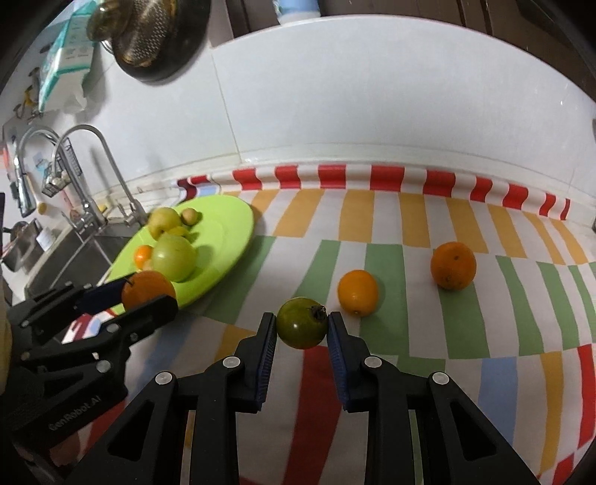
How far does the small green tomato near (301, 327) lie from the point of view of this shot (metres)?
The small green tomato near (301, 327) sits about 0.106 metres away.
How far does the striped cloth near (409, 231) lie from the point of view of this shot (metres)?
The striped cloth near (409, 231) sits about 0.229 metres away.
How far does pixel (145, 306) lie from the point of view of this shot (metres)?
Pixel (145, 306) sits about 0.105 metres away.
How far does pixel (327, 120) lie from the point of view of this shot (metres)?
Pixel (327, 120) sits about 0.268 metres away.
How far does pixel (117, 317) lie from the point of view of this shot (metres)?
Pixel (117, 317) sits about 0.089 metres away.
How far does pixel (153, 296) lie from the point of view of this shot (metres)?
Pixel (153, 296) sits about 0.122 metres away.
